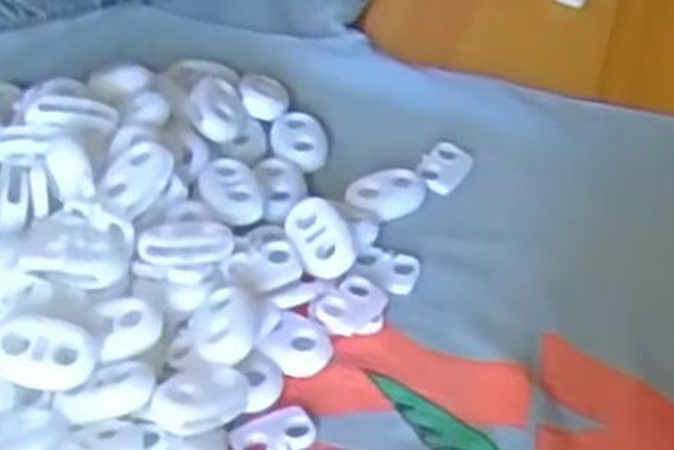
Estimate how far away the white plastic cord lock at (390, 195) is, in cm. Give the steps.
Opposite edges: (346, 202), (420, 177)
Physical span ≈ 2.1 cm
Span in the image = √((420 − 346)² + (202 − 177)²) = 78 px
Focal length ≈ 1100 px
Depth = focal length × physical span ÷ span in the image = 1100 × 2.1 ÷ 78 = 29.6 cm
